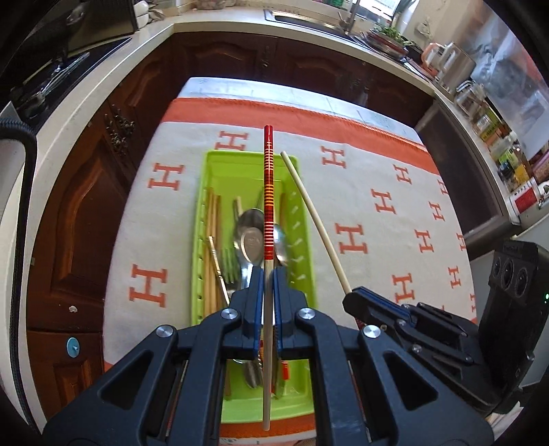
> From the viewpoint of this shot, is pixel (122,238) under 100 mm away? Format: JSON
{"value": false}
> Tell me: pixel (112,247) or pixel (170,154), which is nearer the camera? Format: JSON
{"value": "pixel (170,154)"}
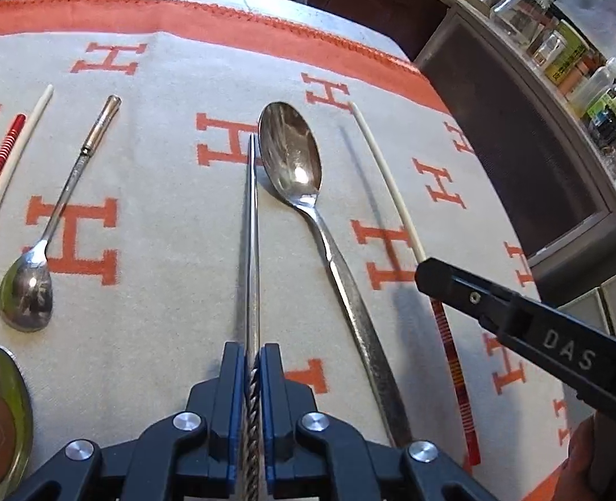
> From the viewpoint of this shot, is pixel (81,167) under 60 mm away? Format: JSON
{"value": false}
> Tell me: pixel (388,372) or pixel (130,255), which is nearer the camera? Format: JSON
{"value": "pixel (130,255)"}
